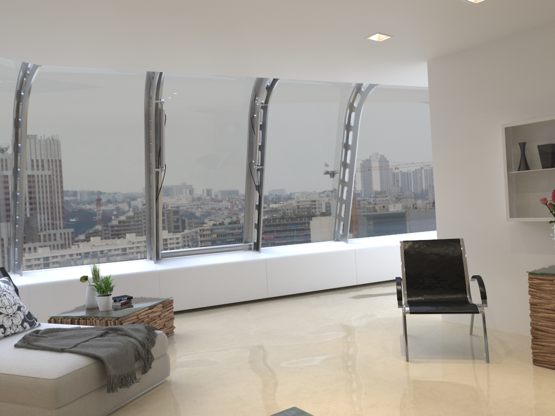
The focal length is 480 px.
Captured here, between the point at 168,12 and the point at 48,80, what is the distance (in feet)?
9.02

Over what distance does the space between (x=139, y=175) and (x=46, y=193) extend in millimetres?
1155

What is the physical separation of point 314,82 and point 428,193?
10.5 ft

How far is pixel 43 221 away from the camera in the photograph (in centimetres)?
613

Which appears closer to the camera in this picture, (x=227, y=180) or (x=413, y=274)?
(x=413, y=274)

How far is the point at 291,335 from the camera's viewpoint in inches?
202

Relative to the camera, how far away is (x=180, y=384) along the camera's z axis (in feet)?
12.7

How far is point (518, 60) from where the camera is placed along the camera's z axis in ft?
15.0

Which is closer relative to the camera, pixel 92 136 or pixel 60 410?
pixel 60 410

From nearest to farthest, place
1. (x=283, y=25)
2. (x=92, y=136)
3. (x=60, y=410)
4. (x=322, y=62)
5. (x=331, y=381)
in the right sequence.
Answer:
(x=60, y=410), (x=331, y=381), (x=283, y=25), (x=322, y=62), (x=92, y=136)

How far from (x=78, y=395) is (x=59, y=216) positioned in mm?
3610

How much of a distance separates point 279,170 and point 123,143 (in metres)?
2.30

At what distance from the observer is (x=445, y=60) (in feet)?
17.0

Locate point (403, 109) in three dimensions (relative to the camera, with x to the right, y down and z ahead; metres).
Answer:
(2.07, -1.63, 7.90)

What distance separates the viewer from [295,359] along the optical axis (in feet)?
14.2

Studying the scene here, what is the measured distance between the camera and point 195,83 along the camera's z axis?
6.30 m

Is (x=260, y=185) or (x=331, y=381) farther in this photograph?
(x=260, y=185)

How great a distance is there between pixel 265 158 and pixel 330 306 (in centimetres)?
223

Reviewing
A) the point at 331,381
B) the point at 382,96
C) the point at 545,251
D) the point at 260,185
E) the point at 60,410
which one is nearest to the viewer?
the point at 60,410

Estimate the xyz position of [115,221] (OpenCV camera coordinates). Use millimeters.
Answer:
(-2189, 180, 6502)

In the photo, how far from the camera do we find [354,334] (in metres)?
5.03

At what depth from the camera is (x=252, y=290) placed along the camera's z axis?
6.91 meters

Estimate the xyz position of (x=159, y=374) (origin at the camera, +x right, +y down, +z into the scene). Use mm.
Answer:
(-950, 1332, 3855)
